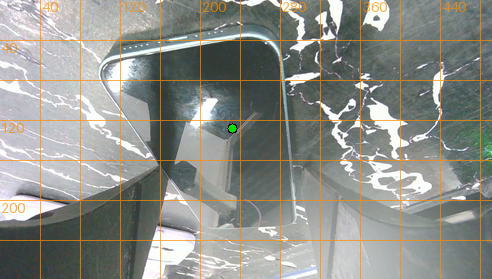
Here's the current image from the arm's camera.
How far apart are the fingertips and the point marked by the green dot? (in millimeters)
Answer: 42
